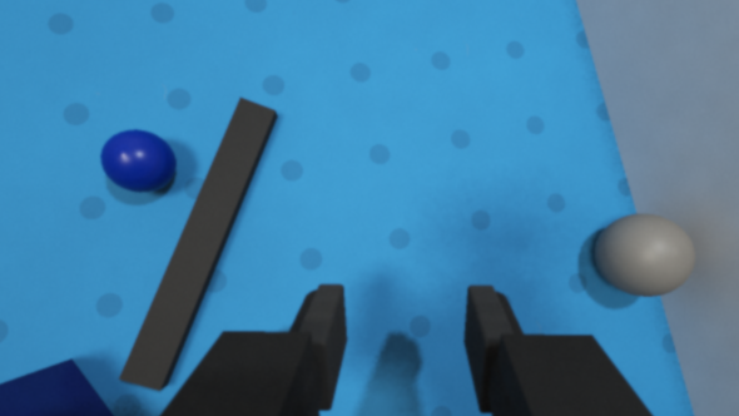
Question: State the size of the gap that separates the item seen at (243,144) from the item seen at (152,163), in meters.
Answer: approximately 0.013 m

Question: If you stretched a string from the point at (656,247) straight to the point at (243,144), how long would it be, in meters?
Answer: approximately 0.202 m

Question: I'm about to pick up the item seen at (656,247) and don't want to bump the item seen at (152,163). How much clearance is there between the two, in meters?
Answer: approximately 0.212 m

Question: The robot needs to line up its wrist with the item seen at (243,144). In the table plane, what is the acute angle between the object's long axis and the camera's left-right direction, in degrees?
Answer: approximately 71°

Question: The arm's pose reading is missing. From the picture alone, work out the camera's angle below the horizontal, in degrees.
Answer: approximately 80°

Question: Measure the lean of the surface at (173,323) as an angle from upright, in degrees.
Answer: approximately 90°

